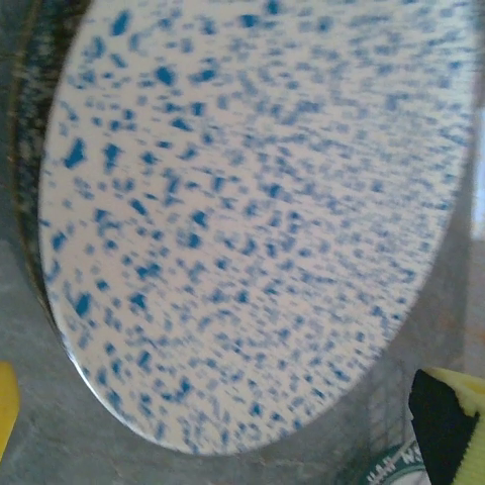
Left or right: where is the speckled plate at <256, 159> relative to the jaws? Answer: right
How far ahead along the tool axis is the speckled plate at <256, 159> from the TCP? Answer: 0.083 m
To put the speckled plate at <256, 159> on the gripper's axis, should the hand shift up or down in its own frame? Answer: up
